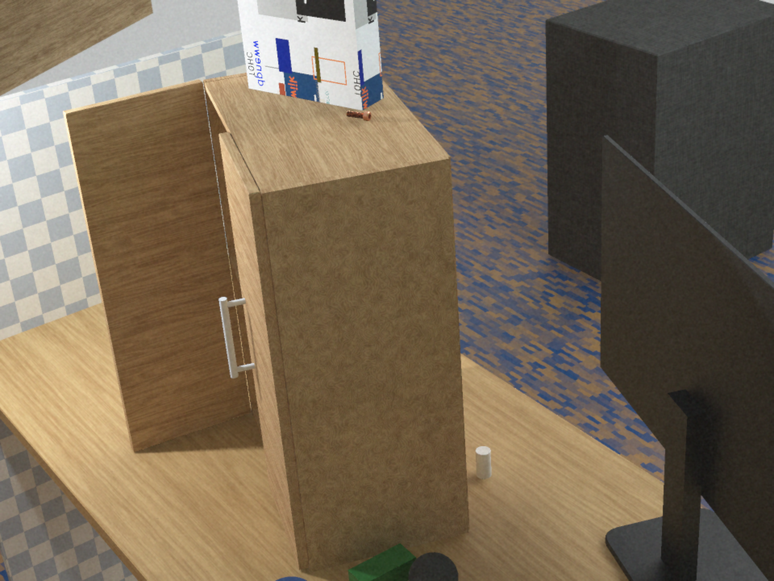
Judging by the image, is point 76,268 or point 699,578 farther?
point 76,268

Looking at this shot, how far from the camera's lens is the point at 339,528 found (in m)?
1.814

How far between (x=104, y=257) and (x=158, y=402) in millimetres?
275

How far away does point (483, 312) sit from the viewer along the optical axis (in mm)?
4186

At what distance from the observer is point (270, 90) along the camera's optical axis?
6.035ft

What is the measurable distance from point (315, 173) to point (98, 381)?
879 millimetres

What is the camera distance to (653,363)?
175.8 cm

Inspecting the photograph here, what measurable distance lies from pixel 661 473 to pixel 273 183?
211.0 cm

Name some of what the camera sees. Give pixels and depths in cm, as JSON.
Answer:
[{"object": "bolt", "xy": [359, 114], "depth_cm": 172.5}]

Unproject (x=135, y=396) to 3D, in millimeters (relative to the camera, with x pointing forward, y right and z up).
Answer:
(2068, -393, -166)

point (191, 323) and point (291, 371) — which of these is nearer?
point (291, 371)

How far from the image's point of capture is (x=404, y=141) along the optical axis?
165.8cm

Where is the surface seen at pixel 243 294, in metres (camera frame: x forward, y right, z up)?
(1.816, -0.197, -0.005)

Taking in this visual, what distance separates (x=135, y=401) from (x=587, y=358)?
208.7 centimetres

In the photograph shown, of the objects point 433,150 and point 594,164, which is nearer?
point 433,150

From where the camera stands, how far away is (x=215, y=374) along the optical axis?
212.0 cm

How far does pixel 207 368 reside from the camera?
6.916ft

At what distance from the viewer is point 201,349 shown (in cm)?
208.9
